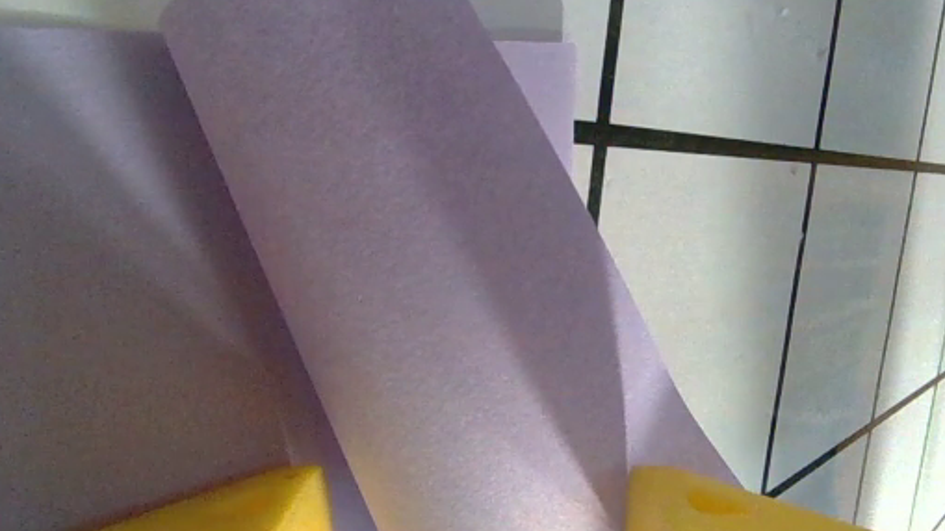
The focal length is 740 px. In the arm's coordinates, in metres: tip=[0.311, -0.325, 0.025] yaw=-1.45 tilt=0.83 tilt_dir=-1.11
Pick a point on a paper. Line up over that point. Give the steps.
Paper: at (489, 375)
Going straight down, the gripper lands at: (473, 500)
Error right in the picture: about -0.004 m
Error up in the picture: about 0.020 m
Picture right, in the arm's axes = (cos(yaw), sin(yaw)) = (cos(-1.45), sin(-1.45)) = (0.121, -0.993)
Picture up, in the arm's axes = (-sin(yaw), cos(yaw)) = (0.993, 0.121)
Move = error right * picture right + error up * picture up = -0.004 * (0.121, -0.993) + 0.020 * (0.993, 0.121) = (0.019, 0.006) m
Goal = tip + move = (0.311, -0.325) + (0.019, 0.006) = (0.330, -0.319) m
Length of the move = sqrt(0.019^2 + 0.006^2) = 0.01992 m
Lined up before moving (within 0.02 m)? 0.01992 < 0.02, so yes
